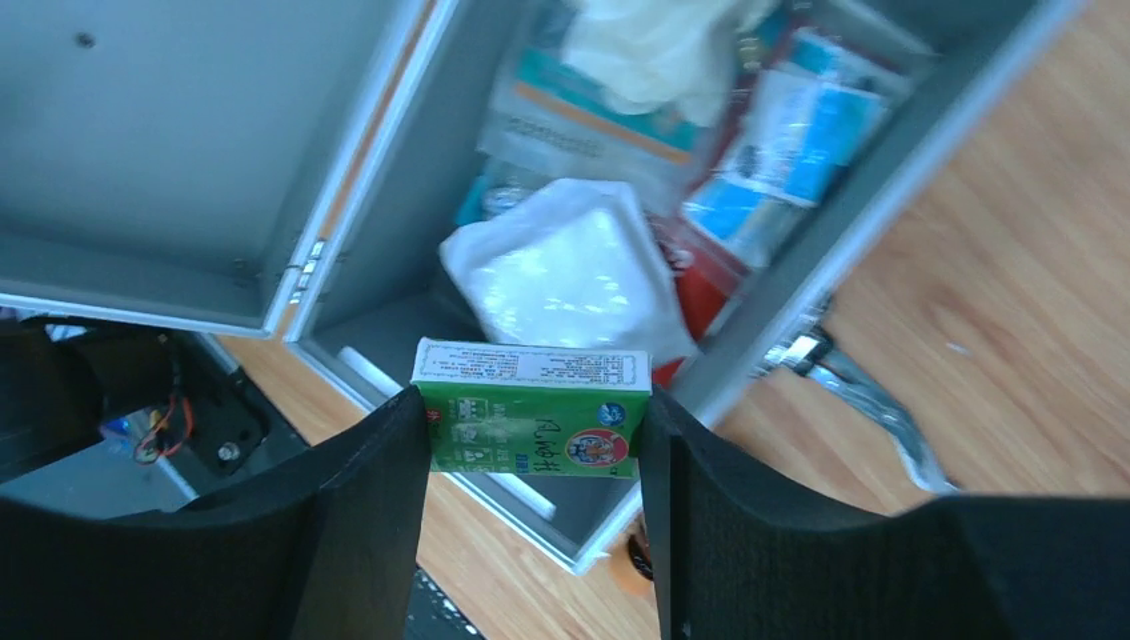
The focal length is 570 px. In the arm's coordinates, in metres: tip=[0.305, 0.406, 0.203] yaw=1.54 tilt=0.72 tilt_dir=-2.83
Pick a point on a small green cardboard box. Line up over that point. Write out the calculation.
Small green cardboard box: pixel (535, 407)
Spot straight below the gripper: (537, 391)
Gap right in the picture ≈ 0.005 m
Gap up in the picture ≈ 0.002 m
Picture right, in the arm's axes = (cos(yaw), sin(yaw)) = (cos(1.54), sin(1.54)) = (0.031, 1.000)
Picture up, in the arm's axes = (-sin(yaw), cos(yaw)) = (-1.000, 0.031)
Move = gap right × picture right + gap up × picture up = 0.005 × (0.031, 1.000) + 0.002 × (-1.000, 0.031) = (-0.002, 0.005) m
Target = tip + move = (0.305, 0.406) + (-0.002, 0.005) = (0.303, 0.411) m
Distance to move = √((-0.002)² + 0.005²) = 0.005 m
Lined up before the move (within 0.02 m)? 0.005 < 0.02, so yes
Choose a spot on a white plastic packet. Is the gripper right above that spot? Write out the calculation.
White plastic packet: pixel (559, 272)
Spot straight below the gripper: (537, 391)
Gap right in the picture ≈ -0.030 m (as if seen from straight overhead; perspective puts the point's pixel right of the landing spot)
Gap up in the picture ≈ 0.016 m
Picture right, in the arm's axes = (cos(yaw), sin(yaw)) = (cos(1.54), sin(1.54)) = (0.031, 1.000)
Picture up, in the arm's axes = (-sin(yaw), cos(yaw)) = (-1.000, 0.031)
Move = gap right × picture right + gap up × picture up = -0.030 × (0.031, 1.000) + 0.016 × (-1.000, 0.031) = (-0.017, -0.030) m
Target = tip + move = (0.305, 0.406) + (-0.017, -0.030) = (0.288, 0.376) m
Distance to move = √((-0.017)² + (-0.030)²) = 0.034 m
Lined up (within 0.02 m)? 0.034 ≥ 0.02, so no
